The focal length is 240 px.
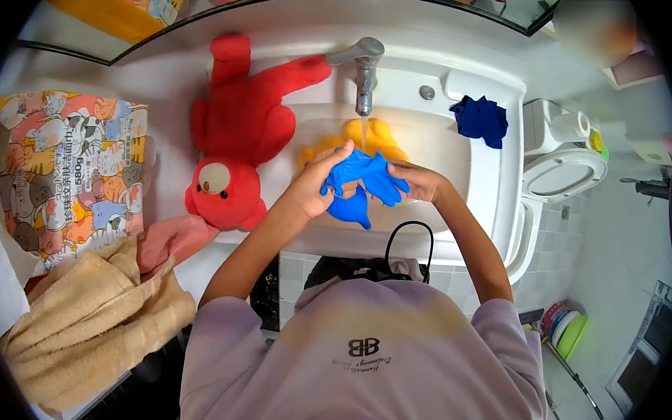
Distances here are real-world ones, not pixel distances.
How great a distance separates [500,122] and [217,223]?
0.702m

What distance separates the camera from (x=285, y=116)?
433mm

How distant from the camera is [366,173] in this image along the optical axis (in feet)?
0.975

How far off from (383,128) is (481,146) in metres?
0.248

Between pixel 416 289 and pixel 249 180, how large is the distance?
376 millimetres

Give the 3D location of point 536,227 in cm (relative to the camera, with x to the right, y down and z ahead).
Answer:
(91.5, 7.9, 77.9)

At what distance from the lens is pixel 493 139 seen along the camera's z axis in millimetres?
452

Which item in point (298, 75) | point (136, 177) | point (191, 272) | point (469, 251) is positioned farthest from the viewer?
point (191, 272)

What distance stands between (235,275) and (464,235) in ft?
1.112

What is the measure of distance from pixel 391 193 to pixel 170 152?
462 mm

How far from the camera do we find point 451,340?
0.200 m

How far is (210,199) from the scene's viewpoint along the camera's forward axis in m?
0.439

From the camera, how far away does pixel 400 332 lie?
239 millimetres

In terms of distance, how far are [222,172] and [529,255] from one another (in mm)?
1212

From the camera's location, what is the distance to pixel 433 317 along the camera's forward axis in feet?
0.822

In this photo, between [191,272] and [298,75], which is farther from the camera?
[191,272]

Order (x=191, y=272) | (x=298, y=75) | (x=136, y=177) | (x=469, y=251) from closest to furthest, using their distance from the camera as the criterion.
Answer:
1. (x=136, y=177)
2. (x=469, y=251)
3. (x=298, y=75)
4. (x=191, y=272)

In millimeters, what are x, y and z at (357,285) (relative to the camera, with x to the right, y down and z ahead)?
(34, 114, 344)

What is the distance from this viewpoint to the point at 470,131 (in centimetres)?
45.1

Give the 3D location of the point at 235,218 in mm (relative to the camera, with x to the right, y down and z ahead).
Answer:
(-216, 18, 473)

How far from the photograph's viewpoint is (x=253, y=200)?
49.0 centimetres

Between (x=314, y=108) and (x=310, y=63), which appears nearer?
(x=310, y=63)

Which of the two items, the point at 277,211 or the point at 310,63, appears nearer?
the point at 277,211
